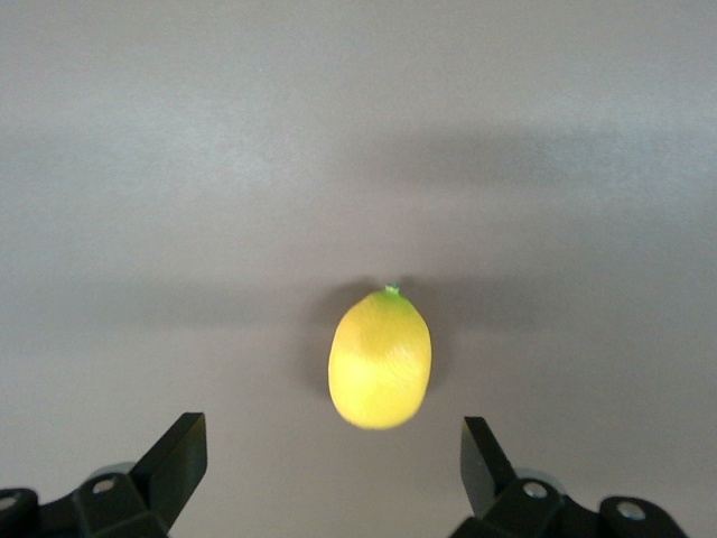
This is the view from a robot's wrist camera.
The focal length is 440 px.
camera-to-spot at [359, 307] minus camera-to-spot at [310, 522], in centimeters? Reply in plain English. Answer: My estimate is -8 centimeters.
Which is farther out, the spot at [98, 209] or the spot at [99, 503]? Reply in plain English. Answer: The farther one is the spot at [98, 209].
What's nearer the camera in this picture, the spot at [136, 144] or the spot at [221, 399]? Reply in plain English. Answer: The nearer one is the spot at [136, 144].
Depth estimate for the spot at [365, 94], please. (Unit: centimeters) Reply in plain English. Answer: That's 26 centimeters.
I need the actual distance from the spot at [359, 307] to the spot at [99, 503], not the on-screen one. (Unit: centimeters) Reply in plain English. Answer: Straight line: 18 centimeters.
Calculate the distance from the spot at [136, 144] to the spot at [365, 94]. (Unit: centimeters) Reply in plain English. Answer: About 15 centimeters apart.
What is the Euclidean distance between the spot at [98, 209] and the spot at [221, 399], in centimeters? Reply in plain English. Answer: The distance is about 16 centimeters.
